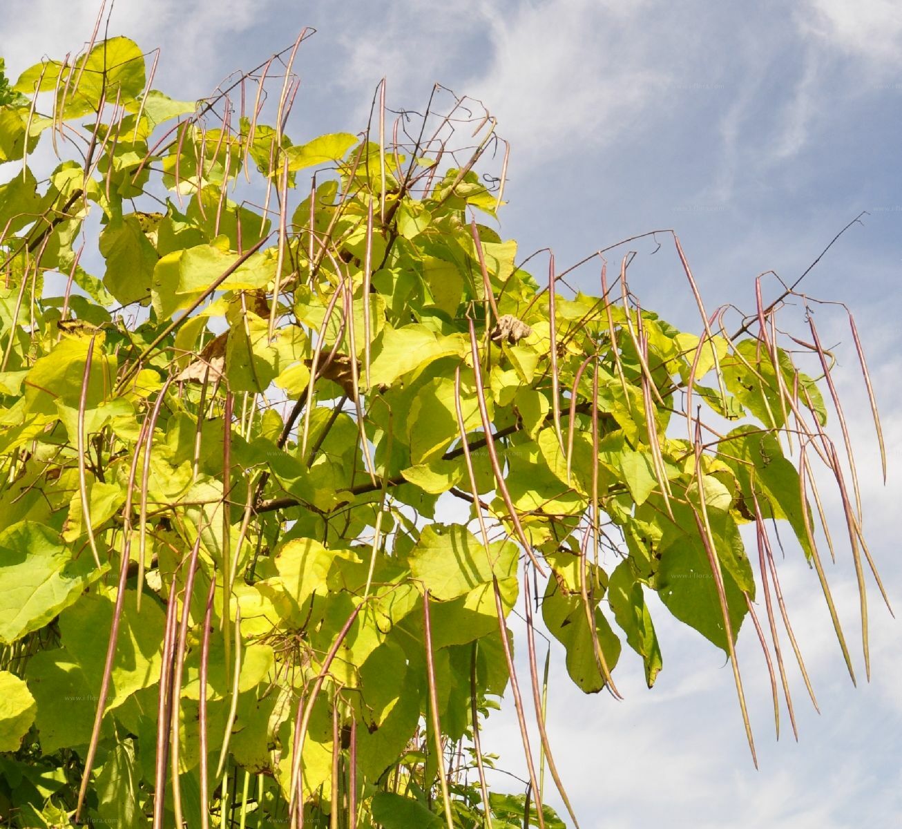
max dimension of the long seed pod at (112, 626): 0.4 meters
